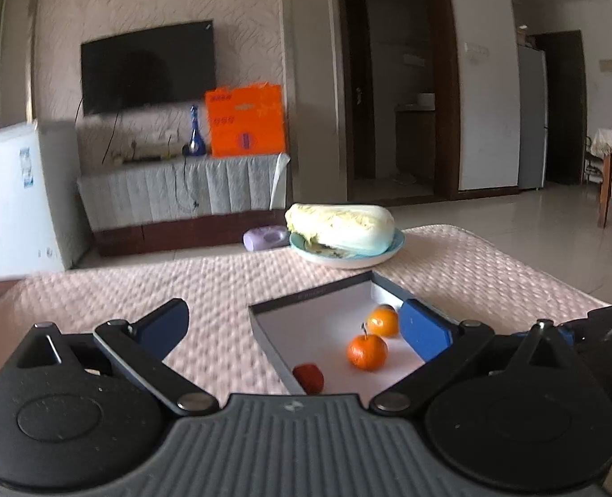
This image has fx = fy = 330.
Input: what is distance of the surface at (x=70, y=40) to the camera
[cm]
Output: 151.6 cm.
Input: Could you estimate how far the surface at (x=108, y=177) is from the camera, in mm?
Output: 1587 mm.
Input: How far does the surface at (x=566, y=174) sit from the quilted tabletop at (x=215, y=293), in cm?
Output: 435.0 cm.
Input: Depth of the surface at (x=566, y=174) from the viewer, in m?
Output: 3.103 m.
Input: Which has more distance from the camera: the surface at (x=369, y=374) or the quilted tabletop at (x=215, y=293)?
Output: The quilted tabletop at (x=215, y=293).
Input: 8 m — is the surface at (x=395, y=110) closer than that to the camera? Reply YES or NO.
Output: YES.
